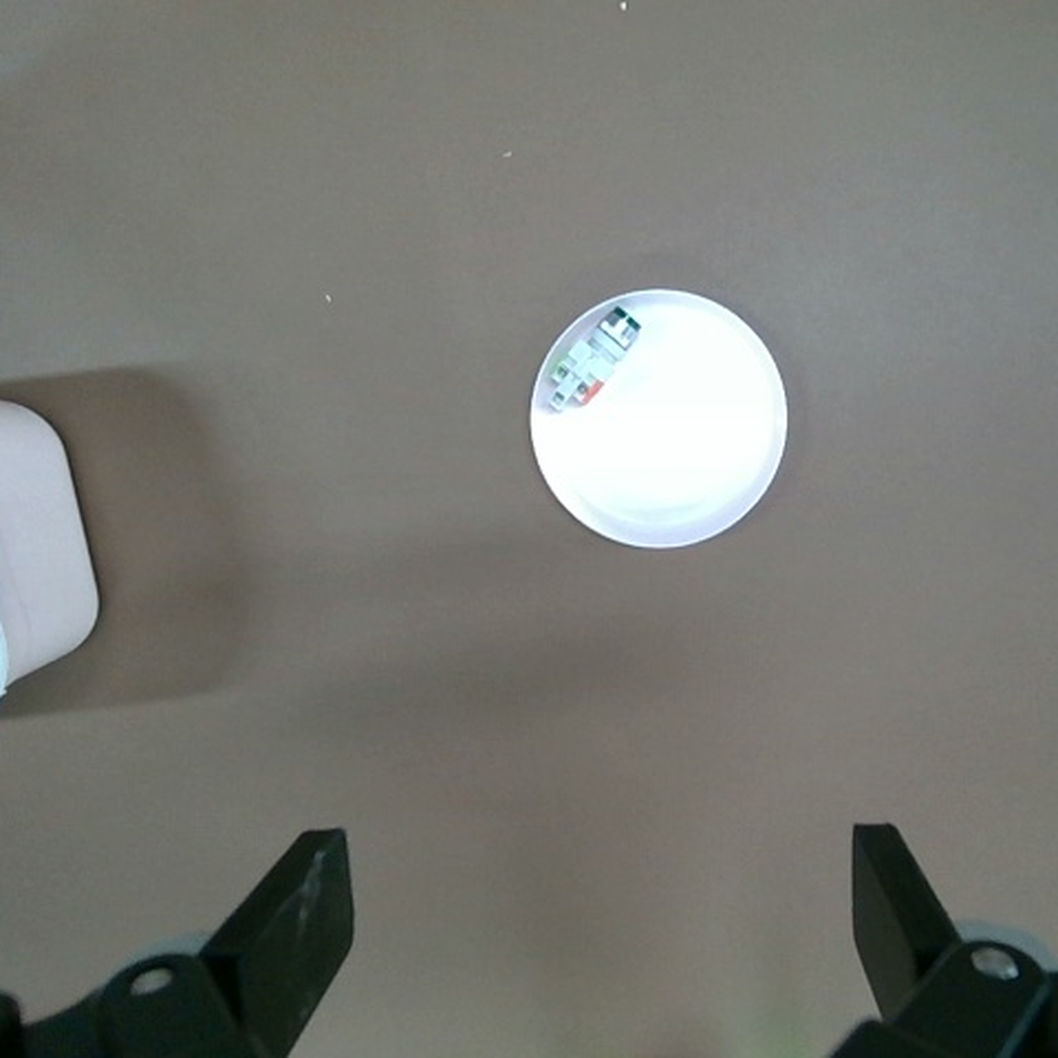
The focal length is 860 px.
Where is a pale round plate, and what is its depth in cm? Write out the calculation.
Location: (668, 457)
Edges: (532, 418), (785, 418)
Size in the image = 785 - 532 = 253 px
Physical size ~ 18.3 cm
Distance = focal length * physical size / size in the image = 860 * 18.3 / 253 = 62.2 cm
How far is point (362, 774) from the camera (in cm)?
67.6
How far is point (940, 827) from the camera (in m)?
0.669
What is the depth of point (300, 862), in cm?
13.4
